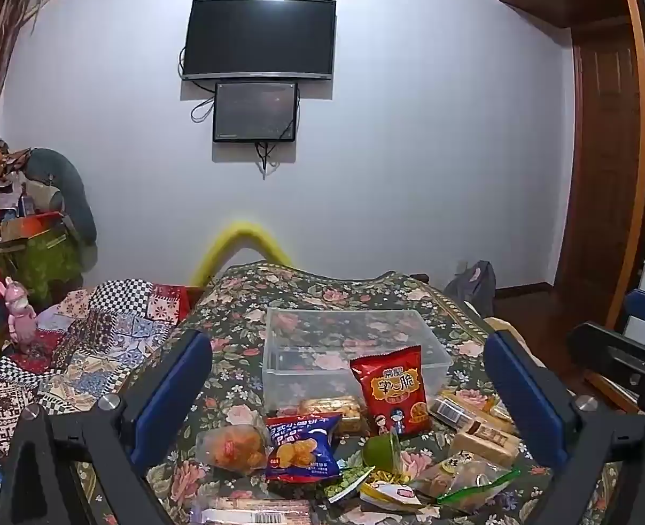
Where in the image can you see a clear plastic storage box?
(295, 348)

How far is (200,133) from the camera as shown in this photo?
1439mm

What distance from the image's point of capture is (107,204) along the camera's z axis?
145.7cm

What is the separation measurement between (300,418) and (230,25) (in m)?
1.60

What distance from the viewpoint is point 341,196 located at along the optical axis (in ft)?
5.42

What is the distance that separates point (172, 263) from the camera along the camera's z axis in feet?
5.31

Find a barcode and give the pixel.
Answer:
(258,516)

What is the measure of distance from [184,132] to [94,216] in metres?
0.68

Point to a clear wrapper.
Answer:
(234,447)

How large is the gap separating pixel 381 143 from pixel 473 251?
897 millimetres

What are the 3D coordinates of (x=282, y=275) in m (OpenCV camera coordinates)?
(-0.108, 0.036, 0.879)

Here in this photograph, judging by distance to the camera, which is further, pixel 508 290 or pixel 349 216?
pixel 508 290

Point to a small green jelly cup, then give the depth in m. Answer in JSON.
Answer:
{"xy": [383, 452], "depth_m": 0.302}

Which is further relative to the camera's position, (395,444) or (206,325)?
(206,325)

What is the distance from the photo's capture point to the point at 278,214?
1.63 metres

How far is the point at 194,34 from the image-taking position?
1196 mm

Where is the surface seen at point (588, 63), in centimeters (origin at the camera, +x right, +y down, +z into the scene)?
(176.9, -131.3, 134.4)

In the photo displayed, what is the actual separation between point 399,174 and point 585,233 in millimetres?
1367

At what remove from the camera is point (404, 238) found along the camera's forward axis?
5.857ft

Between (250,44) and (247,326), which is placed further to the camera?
(250,44)

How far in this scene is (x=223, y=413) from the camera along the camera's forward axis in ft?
1.29
